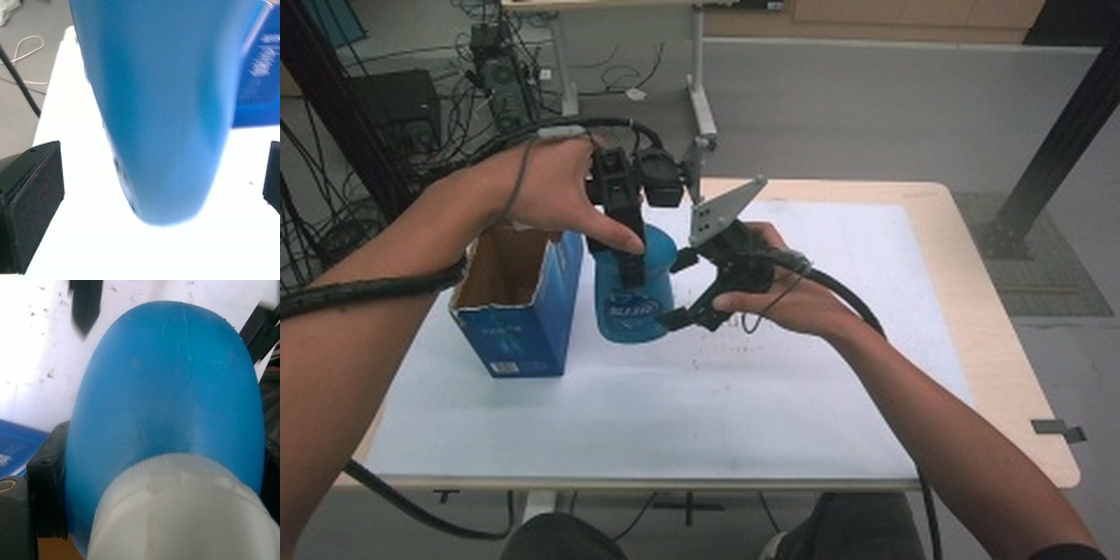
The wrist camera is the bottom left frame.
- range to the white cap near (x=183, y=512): 5.2 centimeters
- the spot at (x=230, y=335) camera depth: 8.7 centimeters
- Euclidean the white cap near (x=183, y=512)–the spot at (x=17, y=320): 33.1 centimeters
